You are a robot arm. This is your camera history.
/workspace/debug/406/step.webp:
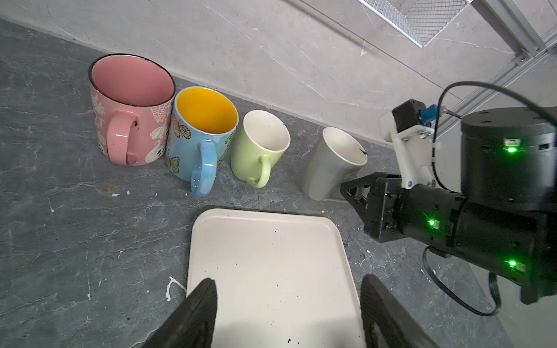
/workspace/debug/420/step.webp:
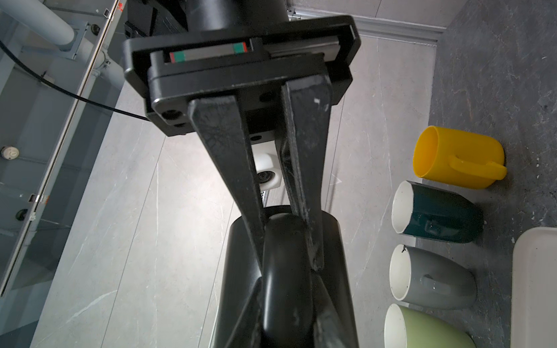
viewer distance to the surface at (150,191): 682 mm
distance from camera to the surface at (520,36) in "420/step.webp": 314 mm
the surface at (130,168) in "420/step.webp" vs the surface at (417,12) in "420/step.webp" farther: the surface at (130,168) in "420/step.webp"
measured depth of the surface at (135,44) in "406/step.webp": 452 mm
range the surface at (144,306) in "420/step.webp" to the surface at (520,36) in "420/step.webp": 947 mm
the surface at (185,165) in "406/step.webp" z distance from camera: 330 mm
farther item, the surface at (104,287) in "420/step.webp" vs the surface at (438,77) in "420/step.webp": the surface at (104,287) in "420/step.webp"
